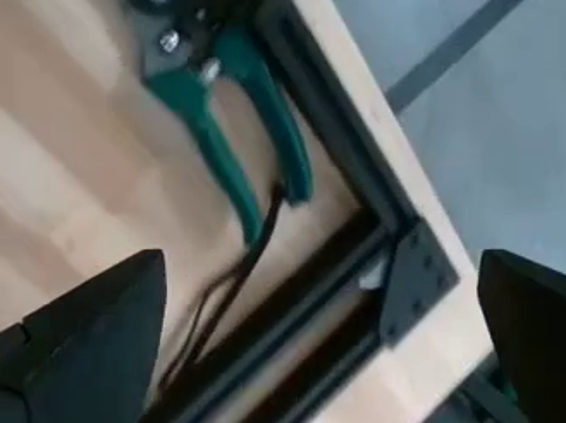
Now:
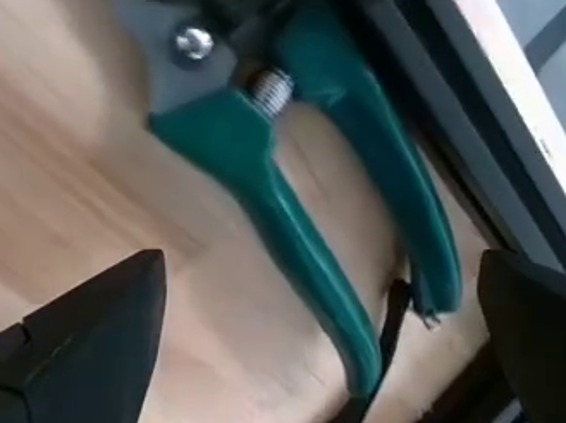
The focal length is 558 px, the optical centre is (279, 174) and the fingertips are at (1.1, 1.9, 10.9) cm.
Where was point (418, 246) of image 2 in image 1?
[288, 164]
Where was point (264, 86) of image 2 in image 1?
[205, 66]
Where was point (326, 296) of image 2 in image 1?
[235, 191]
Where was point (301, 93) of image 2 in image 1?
[225, 71]
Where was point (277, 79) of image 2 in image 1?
[213, 63]
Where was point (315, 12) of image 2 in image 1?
[235, 31]
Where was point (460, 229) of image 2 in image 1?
[317, 158]
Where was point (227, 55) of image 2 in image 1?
[187, 48]
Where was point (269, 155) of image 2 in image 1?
[207, 104]
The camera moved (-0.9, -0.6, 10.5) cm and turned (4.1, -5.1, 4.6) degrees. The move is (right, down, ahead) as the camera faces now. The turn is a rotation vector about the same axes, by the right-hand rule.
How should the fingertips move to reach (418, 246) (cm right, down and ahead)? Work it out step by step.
Same point in image 1: (288, 164)
Lens distortion: small
With the camera's turn undone = (288, 164) rotated by (-4.1, 5.1, -4.6) degrees = (339, 201)
Parallax in x = 339 − 418 = -79 px
Pixels from centre = 339 − 279 = 60 px
Depth = (focal length × move right − pixels from centre × move ahead) / parallax = (558 × (-0.9) − 60 × 10.5) / (-79) = (-502.2 − 630) / (-79) = -1132.2 / (-79) = 14.3 cm
Right of the camera = (x − centre x) × depth / focal length = (418 − 279) × 14.3 / 558 = 3.6 cm
Down from the camera = (y − centre y) × depth / focal length = (246 − 174) × 14.3 / 558 = 1.8 cm
From the fingertips = (right, down, depth) − fingertips = (3.6, 1.8, 14.3) − (1.1, 1.9, 10.9) = (2.5, -0.1, 3.4) cm
If I closed now, would that point be between the fingertips? no
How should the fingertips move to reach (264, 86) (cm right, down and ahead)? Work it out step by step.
Same point in image 1: (205, 66)
Lens distortion: small
With the camera's turn undone = (205, 66) rotated by (-4.1, 5.1, -4.6) degrees = (249, 112)
Parallax in y = 112 − 86 = 26 px
Pixels from centre = 112 − 174 = -62 px
Depth = (focal length × move down − pixels from centre × move ahead) / parallax = (558 × (-0.6) − (-62) × 10.5) / 26 = (-334.8 − (-651)) / 26 = 316.2 / 26 = 12.2 cm
Right of the camera = (x − centre x) × depth / focal length = (264 − 279) × 12.2 / 558 = -0.3 cm
Down from the camera = (y − centre y) × depth / focal length = (86 − 174) × 12.2 / 558 = -1.9 cm
From the fingertips = (right, down, depth) − fingertips = (-0.3, -1.9, 12.2) − (1.1, 1.9, 10.9) = (-1.4, -3.8, 1.3) cm
If I closed now, would that point be between the fingertips? no
